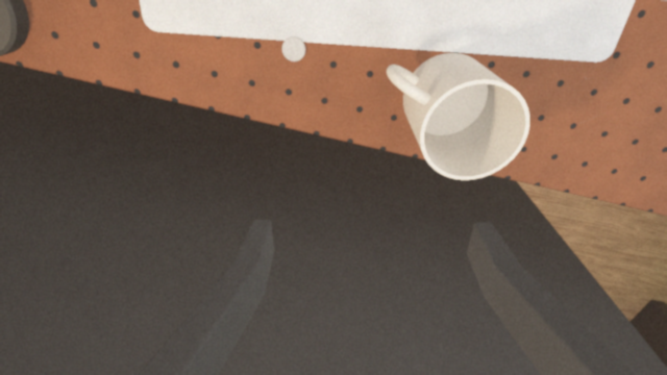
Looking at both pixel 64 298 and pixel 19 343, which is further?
pixel 64 298

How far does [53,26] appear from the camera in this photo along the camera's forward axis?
37.3 centimetres

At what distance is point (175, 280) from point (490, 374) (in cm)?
39.3

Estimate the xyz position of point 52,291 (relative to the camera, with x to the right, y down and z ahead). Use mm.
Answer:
(-300, 111, 409)

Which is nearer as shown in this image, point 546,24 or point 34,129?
point 546,24

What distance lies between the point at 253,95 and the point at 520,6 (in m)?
0.274

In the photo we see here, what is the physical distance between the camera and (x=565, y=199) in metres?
1.325

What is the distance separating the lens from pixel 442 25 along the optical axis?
0.370 meters

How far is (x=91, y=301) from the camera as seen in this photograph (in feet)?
1.344

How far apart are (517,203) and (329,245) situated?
1.707ft

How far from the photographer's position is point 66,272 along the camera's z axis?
1.419 feet

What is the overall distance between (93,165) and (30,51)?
0.260 meters

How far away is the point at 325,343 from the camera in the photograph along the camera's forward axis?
0.438 metres

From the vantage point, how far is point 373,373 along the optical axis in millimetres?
420

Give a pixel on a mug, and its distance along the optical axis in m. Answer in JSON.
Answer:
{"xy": [465, 118], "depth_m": 0.414}

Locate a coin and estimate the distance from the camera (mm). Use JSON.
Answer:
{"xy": [293, 49], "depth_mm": 380}

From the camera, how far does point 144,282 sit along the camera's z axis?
1.465 ft

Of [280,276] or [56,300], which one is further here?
[280,276]

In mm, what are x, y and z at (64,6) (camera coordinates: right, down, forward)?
(-256, -172, 364)
